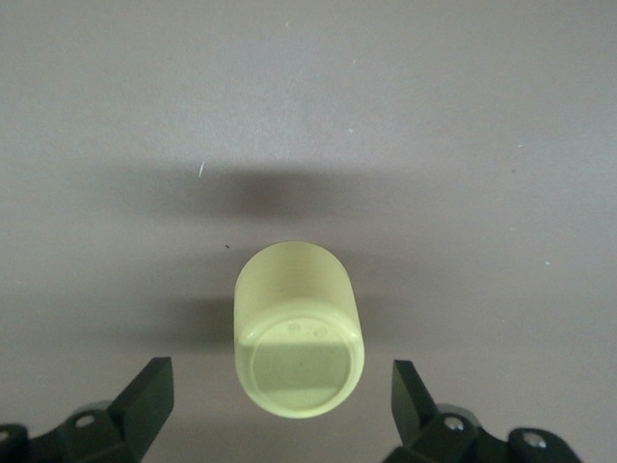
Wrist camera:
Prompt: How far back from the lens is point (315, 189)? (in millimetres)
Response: 230 mm.

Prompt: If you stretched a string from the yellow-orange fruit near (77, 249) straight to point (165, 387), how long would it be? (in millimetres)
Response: This photo doesn't show any yellow-orange fruit.

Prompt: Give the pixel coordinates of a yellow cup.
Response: (296, 329)

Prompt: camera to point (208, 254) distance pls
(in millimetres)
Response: 231 mm.

